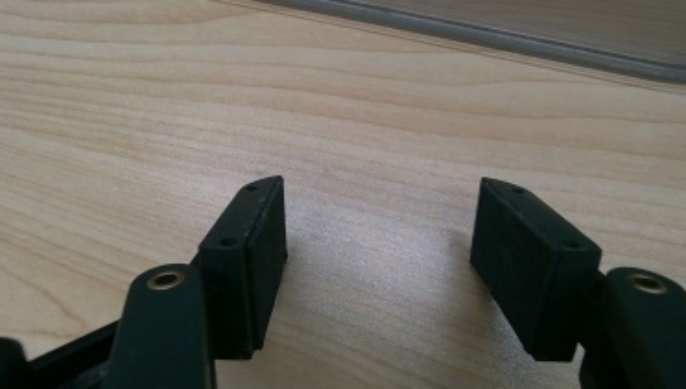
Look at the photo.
Camera distance of pixel (x=500, y=299)? Report lengths in millimetres. Answer in JSON.
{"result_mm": 82}
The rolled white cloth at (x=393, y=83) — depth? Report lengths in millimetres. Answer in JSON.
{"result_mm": null}
Give the pixel coordinates of the light wooden table. Answer in JSON.
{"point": [96, 129]}
